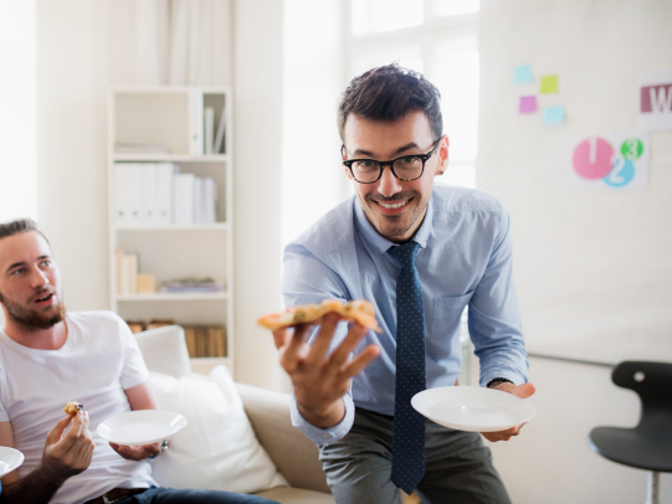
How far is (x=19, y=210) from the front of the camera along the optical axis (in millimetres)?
3507

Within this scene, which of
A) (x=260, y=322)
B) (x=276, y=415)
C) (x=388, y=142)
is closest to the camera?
(x=260, y=322)

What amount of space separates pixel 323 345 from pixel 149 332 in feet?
5.03

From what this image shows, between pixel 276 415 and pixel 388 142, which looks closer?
pixel 388 142

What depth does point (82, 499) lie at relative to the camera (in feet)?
5.04

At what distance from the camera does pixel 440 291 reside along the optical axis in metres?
1.49

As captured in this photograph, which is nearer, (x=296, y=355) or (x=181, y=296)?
(x=296, y=355)

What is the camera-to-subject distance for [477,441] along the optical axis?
59.8 inches

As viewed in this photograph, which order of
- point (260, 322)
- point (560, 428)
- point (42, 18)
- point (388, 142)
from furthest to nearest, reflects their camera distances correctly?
point (42, 18) → point (560, 428) → point (388, 142) → point (260, 322)

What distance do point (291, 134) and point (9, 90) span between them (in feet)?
6.14

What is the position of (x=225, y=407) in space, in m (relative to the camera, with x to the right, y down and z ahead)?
(-0.40, 0.57, 1.99)

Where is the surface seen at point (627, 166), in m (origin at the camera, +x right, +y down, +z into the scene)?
(1.24, -0.36, 2.31)

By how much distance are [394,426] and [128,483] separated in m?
0.84

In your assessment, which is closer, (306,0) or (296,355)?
(296,355)

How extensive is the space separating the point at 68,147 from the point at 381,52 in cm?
205

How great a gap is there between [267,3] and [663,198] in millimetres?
2395

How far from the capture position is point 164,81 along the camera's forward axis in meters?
3.57

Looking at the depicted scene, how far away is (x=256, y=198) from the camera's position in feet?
11.2

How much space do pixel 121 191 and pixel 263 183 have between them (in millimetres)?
849

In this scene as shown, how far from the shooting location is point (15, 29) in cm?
343

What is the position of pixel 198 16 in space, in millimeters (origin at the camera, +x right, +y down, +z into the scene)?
(-876, -1496, 3472)

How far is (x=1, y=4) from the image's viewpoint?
3.42 m

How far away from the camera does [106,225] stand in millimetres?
3534
